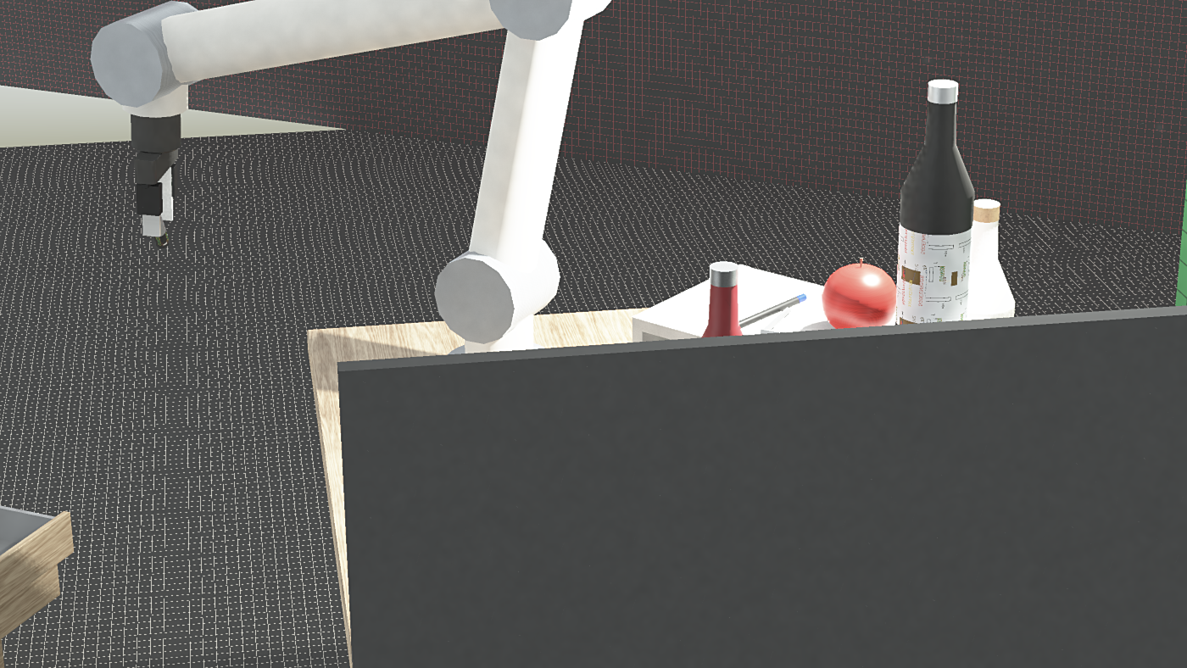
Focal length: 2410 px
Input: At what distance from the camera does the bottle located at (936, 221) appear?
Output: 2.48 metres
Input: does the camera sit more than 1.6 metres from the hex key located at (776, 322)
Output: Yes
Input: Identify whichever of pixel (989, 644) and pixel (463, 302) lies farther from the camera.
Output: Pixel (463, 302)
